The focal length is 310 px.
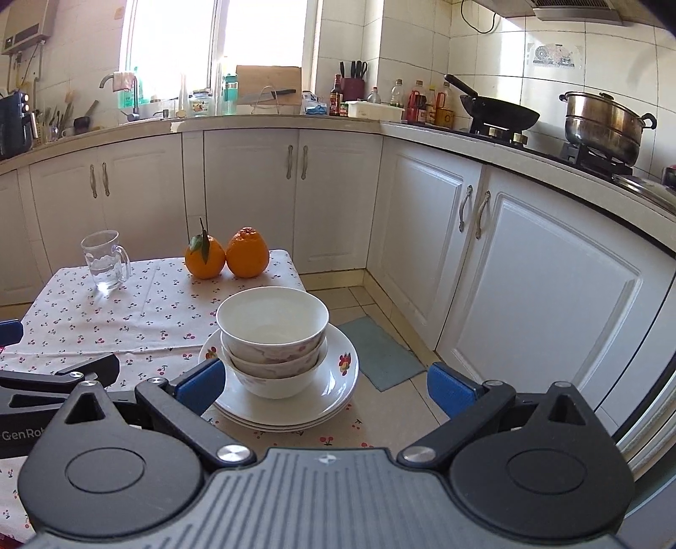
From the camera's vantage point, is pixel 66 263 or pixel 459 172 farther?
pixel 66 263

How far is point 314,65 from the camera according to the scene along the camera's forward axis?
1.425 metres

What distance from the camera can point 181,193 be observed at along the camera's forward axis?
1.141 m

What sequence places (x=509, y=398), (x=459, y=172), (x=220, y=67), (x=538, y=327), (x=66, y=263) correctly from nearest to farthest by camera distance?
(x=509, y=398) → (x=538, y=327) → (x=459, y=172) → (x=66, y=263) → (x=220, y=67)

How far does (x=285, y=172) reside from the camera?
123.2 cm

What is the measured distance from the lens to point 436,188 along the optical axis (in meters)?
0.972

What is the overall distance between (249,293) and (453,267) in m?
0.784

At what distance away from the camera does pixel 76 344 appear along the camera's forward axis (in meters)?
0.367

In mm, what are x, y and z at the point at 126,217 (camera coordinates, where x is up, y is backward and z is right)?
(305, -1104, -839)

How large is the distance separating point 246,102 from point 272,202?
58.9cm

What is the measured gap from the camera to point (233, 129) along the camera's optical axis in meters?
1.071

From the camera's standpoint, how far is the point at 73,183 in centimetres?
93.4

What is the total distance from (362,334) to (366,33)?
1.628m

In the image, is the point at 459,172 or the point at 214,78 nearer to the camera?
the point at 459,172

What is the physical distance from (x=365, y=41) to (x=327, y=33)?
219mm

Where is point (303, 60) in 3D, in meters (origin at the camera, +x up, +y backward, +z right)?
(1.306, -1.444, -0.131)

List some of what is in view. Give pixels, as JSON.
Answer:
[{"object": "glass mug", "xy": [104, 262]}]

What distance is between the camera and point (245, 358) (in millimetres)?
276
